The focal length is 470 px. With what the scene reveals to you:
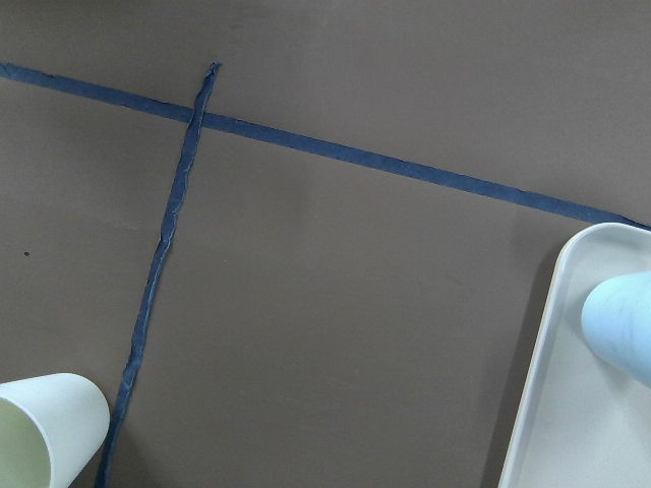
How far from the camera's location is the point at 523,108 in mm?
311

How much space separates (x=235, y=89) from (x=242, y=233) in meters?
0.094

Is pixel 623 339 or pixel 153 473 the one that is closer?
pixel 623 339

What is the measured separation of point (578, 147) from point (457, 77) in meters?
0.092

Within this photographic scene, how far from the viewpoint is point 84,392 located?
28.5cm

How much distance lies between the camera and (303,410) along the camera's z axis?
0.306 m

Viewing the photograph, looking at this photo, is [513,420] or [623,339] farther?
[513,420]

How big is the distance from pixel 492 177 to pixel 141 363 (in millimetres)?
258

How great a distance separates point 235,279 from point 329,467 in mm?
136

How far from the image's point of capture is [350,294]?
0.308 m

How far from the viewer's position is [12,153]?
30.9 centimetres

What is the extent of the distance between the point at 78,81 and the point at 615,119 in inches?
13.95

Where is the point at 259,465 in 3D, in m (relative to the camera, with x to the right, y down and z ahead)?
(-0.043, 0.141, 0.305)

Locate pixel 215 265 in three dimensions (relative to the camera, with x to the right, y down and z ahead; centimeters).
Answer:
(-7.2, 1.2, 30.8)

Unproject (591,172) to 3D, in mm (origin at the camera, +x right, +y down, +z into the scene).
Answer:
(174, -49, 310)

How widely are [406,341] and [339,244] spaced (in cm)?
7.6

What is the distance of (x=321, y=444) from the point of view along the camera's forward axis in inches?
12.03

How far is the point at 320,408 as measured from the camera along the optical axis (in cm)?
30.6

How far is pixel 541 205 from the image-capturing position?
0.309m

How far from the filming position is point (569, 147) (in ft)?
1.017
